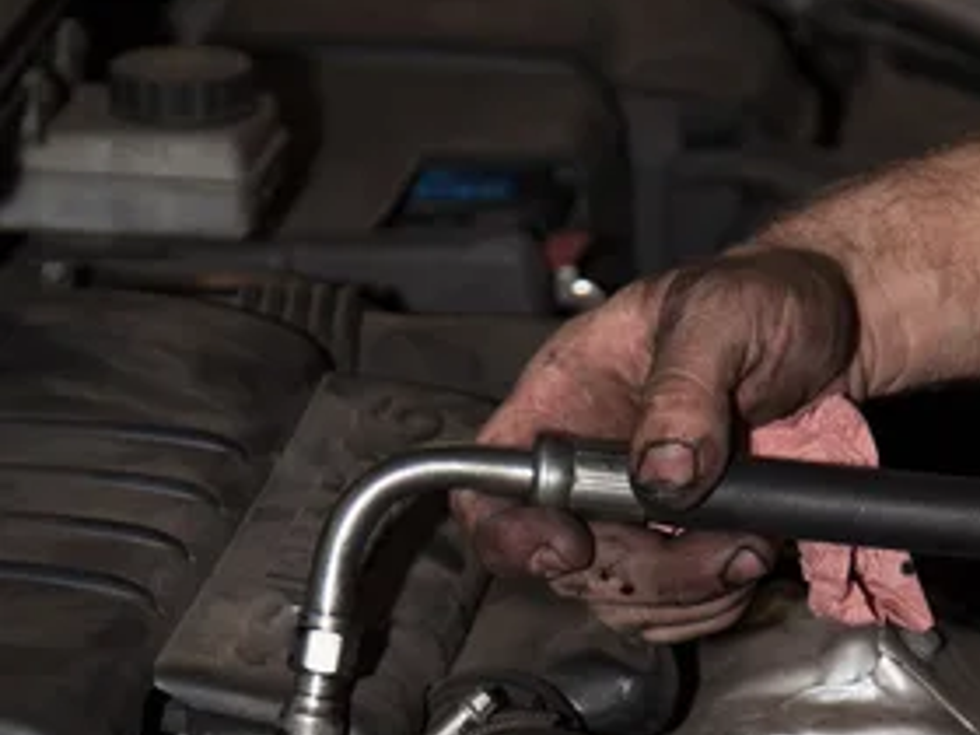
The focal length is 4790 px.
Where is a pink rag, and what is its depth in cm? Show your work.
Pixel: (845, 565)
Opposite edges: (806, 411), (883, 624)
Apparent span = sqrt((883 - 806)^2 + (624 - 411)^2) = 226 px
Physical span: about 6.9 cm
Depth = focal length * physical span / apparent span = 4790 * 6.9 / 226 = 146.2 cm
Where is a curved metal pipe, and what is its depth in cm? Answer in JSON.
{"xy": [726, 509], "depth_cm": 136.7}
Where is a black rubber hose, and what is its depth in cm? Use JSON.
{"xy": [915, 512], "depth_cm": 134.7}
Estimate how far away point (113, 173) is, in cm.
170.4
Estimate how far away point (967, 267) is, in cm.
158.9
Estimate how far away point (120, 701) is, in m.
1.356
